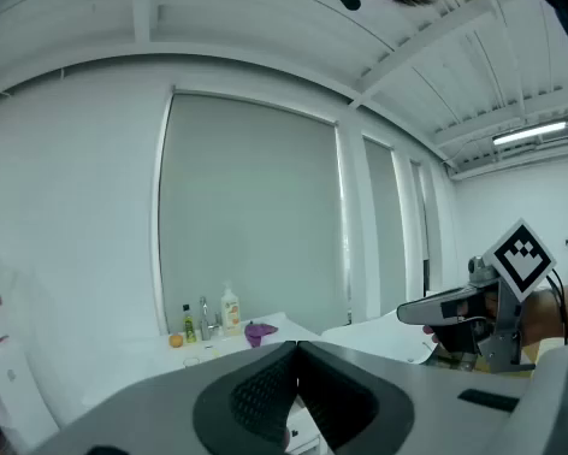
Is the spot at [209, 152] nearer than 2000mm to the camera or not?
yes
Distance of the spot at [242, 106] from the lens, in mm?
about 1409mm
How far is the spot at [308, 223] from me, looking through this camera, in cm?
about 147.9cm
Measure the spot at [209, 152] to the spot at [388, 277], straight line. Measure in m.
about 2.103m
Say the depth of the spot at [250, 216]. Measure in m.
about 1.262m
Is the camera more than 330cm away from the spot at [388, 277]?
no
